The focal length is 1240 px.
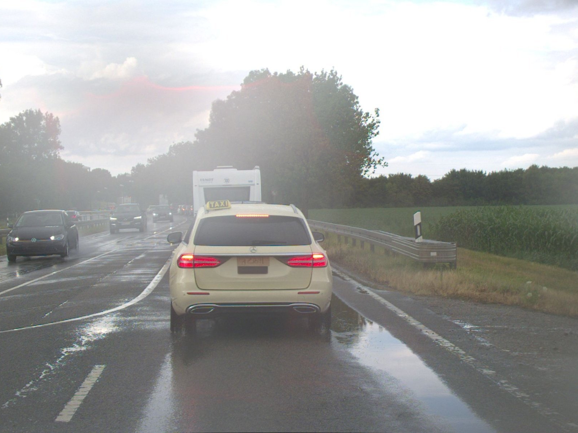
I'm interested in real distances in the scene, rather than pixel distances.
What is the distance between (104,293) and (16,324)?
498 centimetres

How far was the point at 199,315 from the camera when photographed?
13064mm

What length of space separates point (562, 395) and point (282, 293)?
4.17 meters

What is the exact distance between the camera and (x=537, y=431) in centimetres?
815

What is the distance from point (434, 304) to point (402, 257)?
893 cm

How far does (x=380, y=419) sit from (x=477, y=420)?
661 millimetres

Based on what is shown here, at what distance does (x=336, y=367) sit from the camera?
11223 mm

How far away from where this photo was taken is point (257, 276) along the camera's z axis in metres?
13.1

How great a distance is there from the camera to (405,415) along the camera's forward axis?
8.74 metres

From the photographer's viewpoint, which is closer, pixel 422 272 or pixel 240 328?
pixel 240 328

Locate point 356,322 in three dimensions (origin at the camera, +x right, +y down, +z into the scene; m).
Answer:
(0.71, 1.11, 13.16)

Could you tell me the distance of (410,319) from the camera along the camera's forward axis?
15.6 meters

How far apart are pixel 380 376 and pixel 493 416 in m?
2.16

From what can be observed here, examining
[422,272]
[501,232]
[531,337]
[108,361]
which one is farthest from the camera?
[501,232]

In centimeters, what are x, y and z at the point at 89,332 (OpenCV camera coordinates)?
(-236, 136, 1458)

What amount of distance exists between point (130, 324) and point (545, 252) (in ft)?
94.6

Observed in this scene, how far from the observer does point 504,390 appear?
984cm

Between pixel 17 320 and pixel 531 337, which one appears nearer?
pixel 531 337

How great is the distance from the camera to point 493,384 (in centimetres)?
1017

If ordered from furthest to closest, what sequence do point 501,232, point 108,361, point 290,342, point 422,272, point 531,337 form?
point 501,232 → point 422,272 → point 531,337 → point 290,342 → point 108,361

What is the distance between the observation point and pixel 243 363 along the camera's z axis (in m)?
11.4

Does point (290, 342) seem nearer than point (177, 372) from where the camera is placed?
No

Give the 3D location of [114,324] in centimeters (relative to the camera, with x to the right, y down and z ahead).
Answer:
(-218, 134, 1543)
